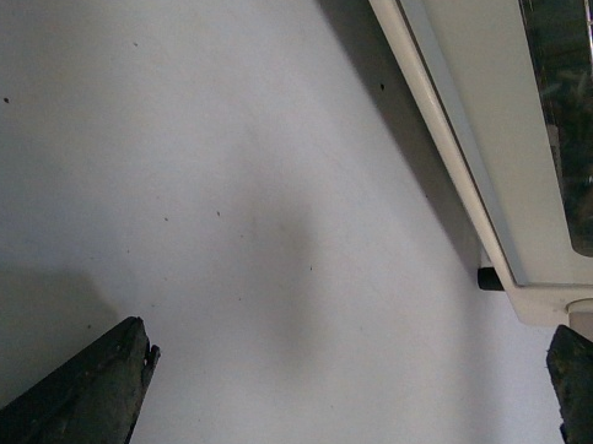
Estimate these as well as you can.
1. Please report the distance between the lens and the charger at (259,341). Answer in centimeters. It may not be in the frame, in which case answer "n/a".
n/a
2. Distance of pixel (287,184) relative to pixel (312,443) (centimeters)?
9 cm
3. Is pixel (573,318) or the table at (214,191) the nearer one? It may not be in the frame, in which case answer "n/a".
the table at (214,191)
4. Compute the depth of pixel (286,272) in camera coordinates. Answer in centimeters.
16 cm
